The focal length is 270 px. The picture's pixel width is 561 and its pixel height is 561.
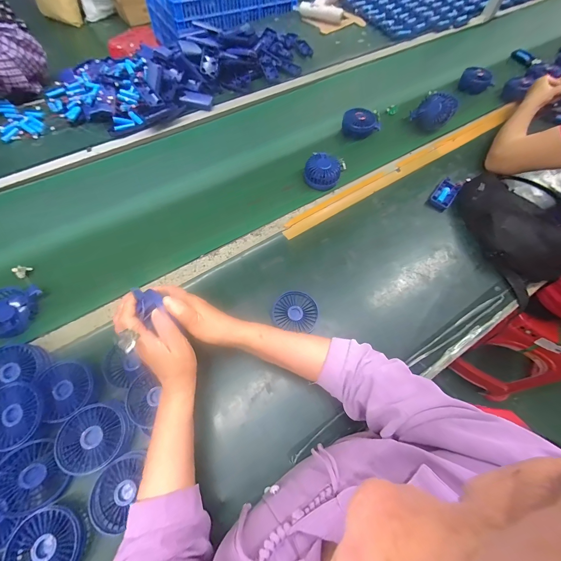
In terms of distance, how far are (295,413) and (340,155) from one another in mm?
694

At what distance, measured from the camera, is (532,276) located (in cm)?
57.0

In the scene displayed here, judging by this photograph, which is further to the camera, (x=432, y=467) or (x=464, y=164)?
(x=464, y=164)

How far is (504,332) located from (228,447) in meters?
0.909

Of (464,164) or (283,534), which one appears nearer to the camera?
(283,534)

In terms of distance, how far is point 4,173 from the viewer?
65.0 cm

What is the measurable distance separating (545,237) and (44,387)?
955 mm

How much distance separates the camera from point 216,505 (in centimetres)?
37.7

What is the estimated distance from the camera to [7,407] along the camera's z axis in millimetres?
393

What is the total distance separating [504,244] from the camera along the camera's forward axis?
0.576 meters

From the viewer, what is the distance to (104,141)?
0.684 m

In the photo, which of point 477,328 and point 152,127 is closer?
point 477,328

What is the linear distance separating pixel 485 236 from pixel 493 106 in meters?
0.513

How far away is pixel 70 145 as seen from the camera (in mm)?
680

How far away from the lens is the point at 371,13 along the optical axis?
3.093ft

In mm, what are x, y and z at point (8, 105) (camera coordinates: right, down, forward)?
(-712, -458, 708)

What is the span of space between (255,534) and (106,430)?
269 mm

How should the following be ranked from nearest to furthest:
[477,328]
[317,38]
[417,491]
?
1. [417,491]
2. [477,328]
3. [317,38]

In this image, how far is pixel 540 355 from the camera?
0.835 metres

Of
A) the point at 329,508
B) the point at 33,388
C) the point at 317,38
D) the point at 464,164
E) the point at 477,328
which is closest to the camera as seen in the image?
the point at 329,508

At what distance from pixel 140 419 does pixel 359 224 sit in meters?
0.544

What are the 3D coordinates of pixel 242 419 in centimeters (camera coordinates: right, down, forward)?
(-6.1, 22.4, 43.7)

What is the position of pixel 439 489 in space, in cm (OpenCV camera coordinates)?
(12.1, 15.9, 20.6)
